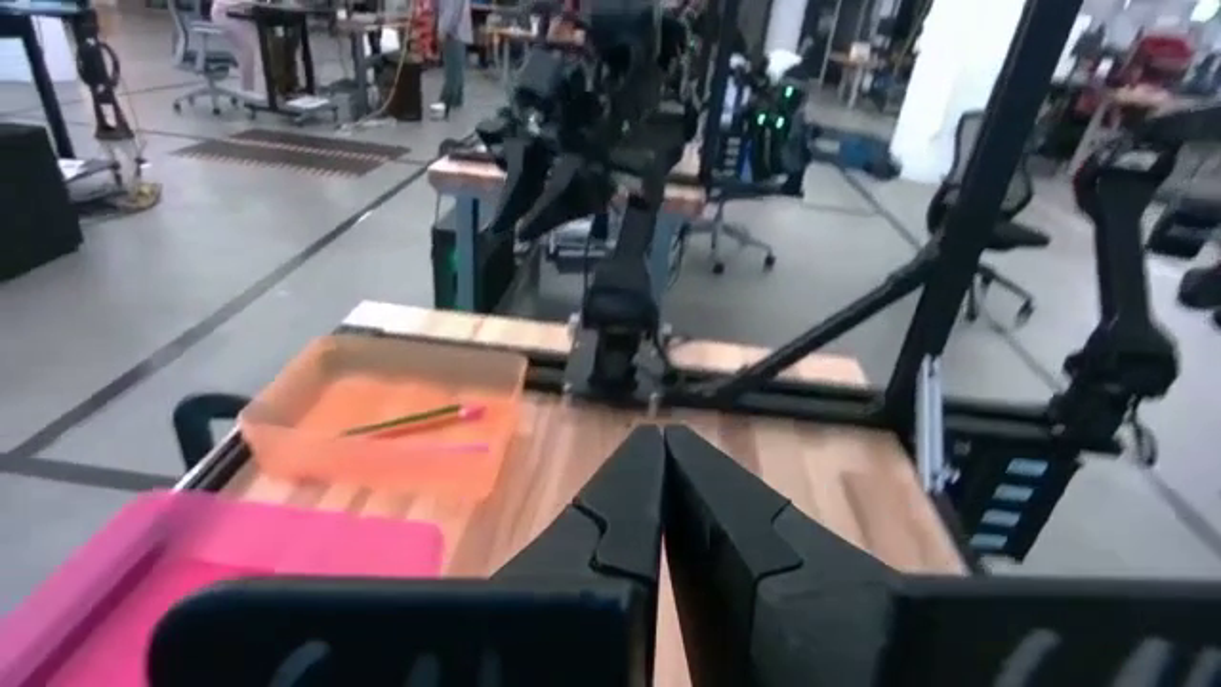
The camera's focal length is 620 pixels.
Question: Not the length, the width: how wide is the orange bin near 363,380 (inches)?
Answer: 10.6 inches

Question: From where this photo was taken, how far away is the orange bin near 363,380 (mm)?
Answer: 773 millimeters

